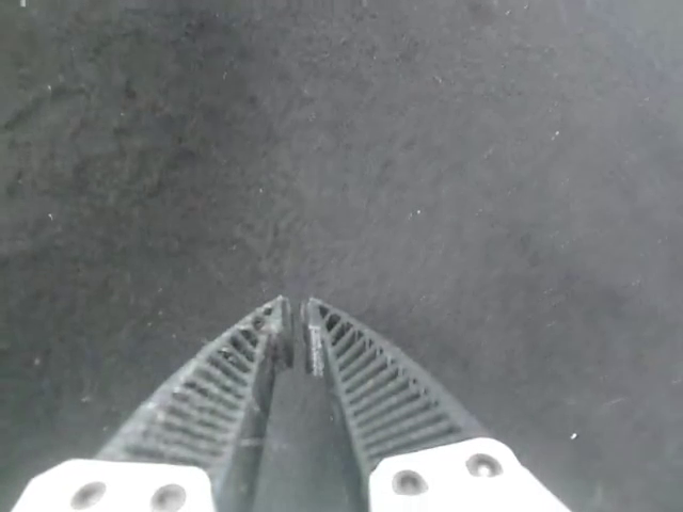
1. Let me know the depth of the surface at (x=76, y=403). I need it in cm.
15.2 cm
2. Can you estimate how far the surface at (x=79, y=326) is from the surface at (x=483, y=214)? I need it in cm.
15.3 cm
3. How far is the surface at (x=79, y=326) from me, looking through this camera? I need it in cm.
15.9 cm
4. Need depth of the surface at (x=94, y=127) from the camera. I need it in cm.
18.0 cm
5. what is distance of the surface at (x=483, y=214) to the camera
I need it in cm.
19.4 cm
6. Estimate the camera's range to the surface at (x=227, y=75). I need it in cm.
19.5 cm
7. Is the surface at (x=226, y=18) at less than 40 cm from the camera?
yes
